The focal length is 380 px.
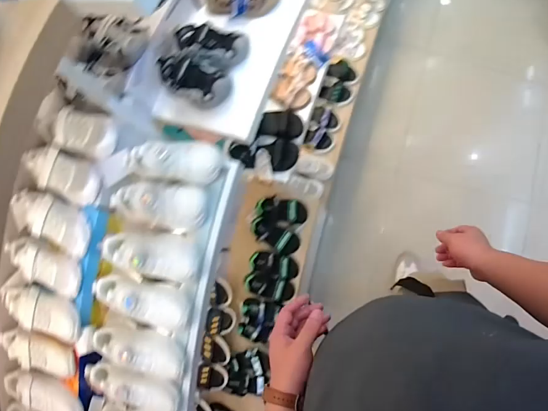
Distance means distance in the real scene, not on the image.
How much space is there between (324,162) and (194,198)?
79.1 centimetres

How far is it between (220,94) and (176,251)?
302 millimetres

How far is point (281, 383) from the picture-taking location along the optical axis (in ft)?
1.59

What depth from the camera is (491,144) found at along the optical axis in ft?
4.98

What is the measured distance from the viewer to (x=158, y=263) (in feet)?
2.16

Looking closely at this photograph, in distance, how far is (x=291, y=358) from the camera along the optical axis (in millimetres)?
493

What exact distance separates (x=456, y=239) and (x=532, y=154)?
122.1 centimetres

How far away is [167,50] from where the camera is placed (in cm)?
73.6

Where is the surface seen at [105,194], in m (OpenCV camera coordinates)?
(-0.317, -0.014, 0.651)

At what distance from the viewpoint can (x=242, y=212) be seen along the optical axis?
4.184 ft

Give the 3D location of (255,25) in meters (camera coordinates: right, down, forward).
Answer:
(-0.062, -0.381, 0.759)

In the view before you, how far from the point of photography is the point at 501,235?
4.791 feet

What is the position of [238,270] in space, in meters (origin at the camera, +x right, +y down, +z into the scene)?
(-0.125, 0.210, 1.244)

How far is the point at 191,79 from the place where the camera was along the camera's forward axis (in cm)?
73.6

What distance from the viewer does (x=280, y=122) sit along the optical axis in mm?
1071
